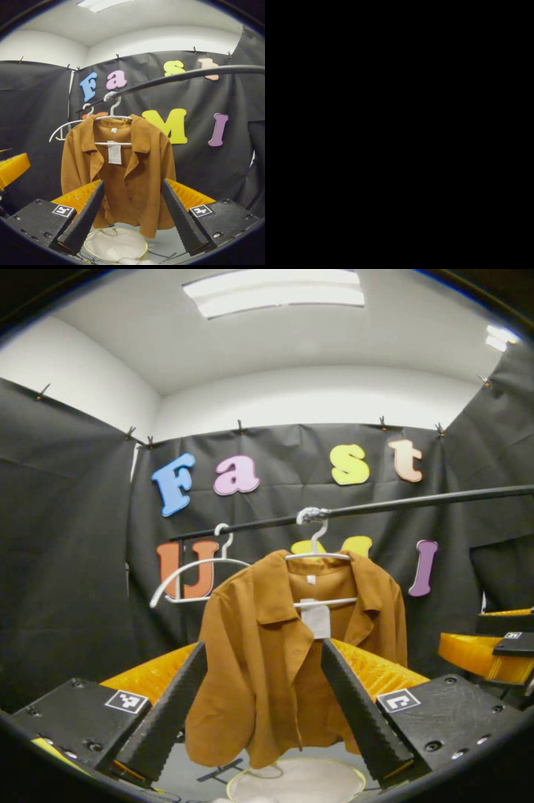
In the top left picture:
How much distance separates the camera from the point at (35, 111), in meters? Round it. Maybe 0.83 meters.
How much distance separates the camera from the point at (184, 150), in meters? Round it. Maybe 0.85 meters.
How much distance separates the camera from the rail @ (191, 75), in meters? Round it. Maybe 0.19 meters.
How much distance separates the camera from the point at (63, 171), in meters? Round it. Maybe 0.37 meters.
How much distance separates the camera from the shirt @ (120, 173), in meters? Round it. Maybe 0.40 meters.
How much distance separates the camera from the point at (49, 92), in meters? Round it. Maybe 0.93 meters.
